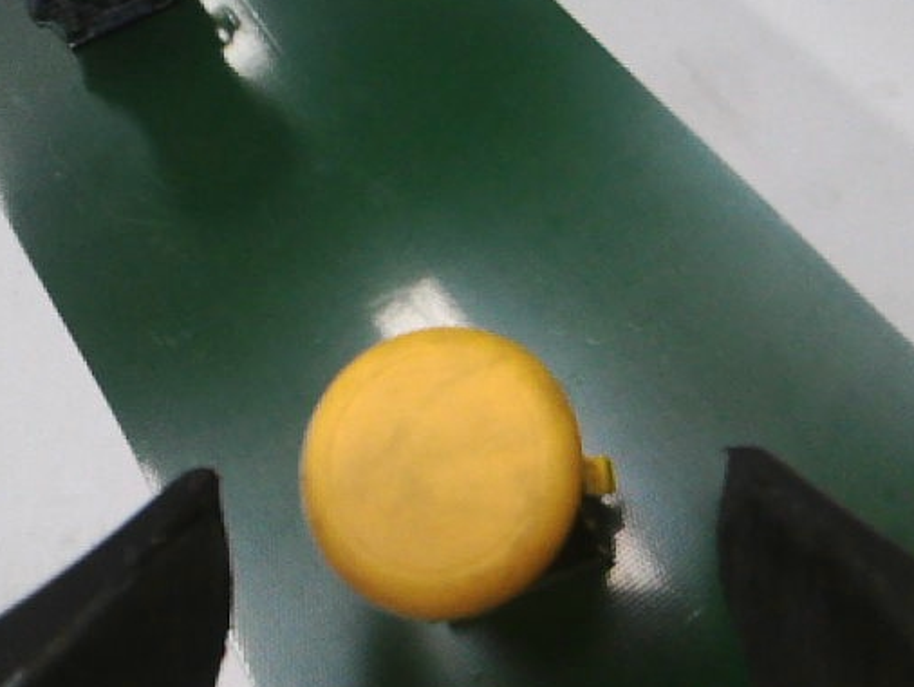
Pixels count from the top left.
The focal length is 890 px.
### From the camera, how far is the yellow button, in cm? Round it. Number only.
12

